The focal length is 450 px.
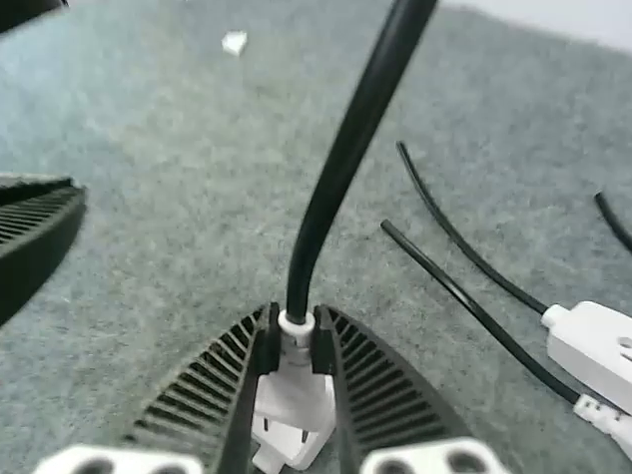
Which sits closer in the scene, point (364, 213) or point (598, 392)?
point (598, 392)

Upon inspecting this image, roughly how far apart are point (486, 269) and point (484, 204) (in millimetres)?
47

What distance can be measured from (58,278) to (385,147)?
21.4 centimetres

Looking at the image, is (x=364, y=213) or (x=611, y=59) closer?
(x=364, y=213)

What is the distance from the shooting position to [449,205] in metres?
0.26

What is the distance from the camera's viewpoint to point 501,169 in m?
0.28

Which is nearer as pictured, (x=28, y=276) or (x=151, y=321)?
(x=28, y=276)

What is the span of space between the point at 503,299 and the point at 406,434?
0.16 metres

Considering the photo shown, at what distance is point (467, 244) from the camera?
24.2 cm

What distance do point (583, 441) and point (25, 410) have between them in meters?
0.25

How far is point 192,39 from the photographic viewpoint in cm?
41.5

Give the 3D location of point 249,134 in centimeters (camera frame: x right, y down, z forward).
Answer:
(-4.8, -7.3, 32.2)

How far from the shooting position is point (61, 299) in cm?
25.1

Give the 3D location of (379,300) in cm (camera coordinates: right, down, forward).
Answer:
(3.3, 3.3, 22.9)

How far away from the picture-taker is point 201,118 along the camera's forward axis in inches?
13.37

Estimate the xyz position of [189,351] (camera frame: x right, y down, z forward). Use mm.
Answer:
(-62, 56, 223)

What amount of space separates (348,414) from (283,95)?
298mm

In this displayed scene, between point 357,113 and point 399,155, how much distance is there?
0.22 metres

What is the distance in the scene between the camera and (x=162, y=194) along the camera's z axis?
0.29 m

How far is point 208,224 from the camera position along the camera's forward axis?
273 millimetres

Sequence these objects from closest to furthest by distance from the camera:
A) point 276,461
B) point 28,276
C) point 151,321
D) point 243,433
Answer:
point 243,433 → point 28,276 → point 276,461 → point 151,321

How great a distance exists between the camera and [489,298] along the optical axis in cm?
22.3

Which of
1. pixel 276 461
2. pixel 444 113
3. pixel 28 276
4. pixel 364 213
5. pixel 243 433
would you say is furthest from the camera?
pixel 444 113
